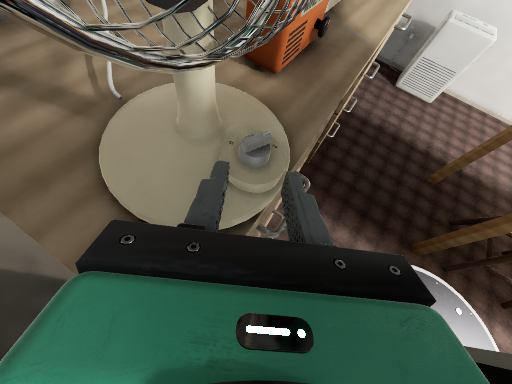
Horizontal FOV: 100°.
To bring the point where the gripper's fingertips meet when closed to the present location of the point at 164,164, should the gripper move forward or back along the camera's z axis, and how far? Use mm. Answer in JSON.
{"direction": "forward", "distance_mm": 44}

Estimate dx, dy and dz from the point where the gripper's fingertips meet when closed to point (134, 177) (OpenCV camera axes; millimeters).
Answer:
(-117, -3, 42)

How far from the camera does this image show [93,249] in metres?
0.063

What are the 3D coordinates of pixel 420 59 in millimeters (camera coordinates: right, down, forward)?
(1217, -981, 1594)

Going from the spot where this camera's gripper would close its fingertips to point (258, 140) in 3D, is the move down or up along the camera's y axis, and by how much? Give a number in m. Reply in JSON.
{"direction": "up", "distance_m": 0.036}

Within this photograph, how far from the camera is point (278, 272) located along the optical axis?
6.8 centimetres

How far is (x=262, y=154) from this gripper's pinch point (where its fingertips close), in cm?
4.6

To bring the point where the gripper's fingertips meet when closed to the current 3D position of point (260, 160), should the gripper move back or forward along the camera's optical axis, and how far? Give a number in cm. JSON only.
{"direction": "forward", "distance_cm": 4.0}

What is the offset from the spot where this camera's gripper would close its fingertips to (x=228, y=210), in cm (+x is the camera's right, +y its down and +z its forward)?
(-2.7, 2.9, 4.5)

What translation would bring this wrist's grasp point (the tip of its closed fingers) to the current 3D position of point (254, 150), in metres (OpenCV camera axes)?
(-0.002, -0.028, 0.039)

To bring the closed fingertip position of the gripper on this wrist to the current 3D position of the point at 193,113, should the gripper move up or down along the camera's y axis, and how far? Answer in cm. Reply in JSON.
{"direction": "up", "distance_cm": 5.9}

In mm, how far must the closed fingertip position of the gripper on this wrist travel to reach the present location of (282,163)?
65

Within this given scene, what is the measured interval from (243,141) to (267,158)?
0.031 m

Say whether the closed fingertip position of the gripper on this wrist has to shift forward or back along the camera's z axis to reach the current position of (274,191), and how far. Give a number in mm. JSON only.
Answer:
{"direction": "forward", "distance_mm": 65}

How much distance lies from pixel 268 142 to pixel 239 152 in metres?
0.030

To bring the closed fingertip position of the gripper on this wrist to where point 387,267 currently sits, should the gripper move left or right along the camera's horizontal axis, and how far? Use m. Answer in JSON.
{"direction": "right", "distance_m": 0.047}

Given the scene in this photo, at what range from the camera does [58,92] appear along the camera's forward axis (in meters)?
0.266

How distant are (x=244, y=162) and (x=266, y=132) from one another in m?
0.035

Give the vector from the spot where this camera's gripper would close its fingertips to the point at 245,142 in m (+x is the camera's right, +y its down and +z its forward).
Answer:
(-0.010, -0.033, 0.028)

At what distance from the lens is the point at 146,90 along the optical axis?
0.290 metres
